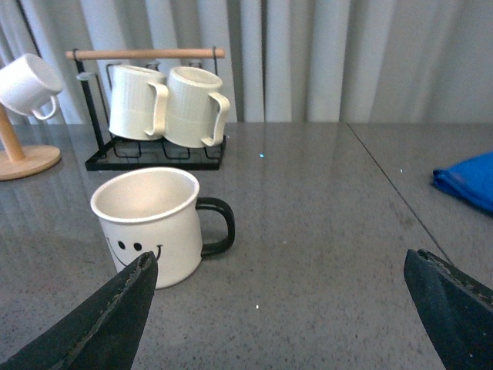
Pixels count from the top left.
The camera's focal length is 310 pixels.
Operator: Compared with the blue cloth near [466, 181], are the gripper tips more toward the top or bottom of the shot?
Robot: bottom
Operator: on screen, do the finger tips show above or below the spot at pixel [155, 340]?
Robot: above
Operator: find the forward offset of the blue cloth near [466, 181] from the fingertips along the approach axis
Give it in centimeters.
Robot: approx. 29.4 cm
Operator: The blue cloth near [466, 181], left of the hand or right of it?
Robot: right
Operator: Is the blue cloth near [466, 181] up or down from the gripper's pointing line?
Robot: down
